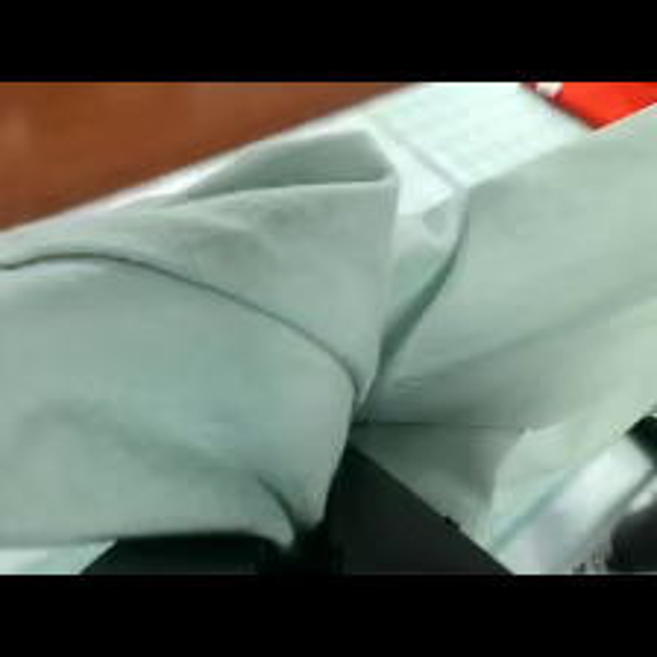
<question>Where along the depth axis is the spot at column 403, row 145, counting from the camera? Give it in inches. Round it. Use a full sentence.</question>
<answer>The camera sees the spot at column 403, row 145 at a depth of 41 in.</answer>
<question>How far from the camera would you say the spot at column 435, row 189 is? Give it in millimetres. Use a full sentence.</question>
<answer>The distance from the camera to the spot at column 435, row 189 is 997 mm.</answer>
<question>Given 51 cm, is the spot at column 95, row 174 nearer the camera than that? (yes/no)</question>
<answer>no</answer>
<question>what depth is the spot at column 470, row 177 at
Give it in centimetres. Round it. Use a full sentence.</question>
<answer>The distance between the lens and the spot at column 470, row 177 is 103 cm.</answer>
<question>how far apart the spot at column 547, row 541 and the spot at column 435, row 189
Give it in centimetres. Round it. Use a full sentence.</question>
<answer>The spot at column 547, row 541 and the spot at column 435, row 189 sit about 51 cm from each other.</answer>
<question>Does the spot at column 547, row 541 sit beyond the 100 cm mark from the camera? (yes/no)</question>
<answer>no</answer>
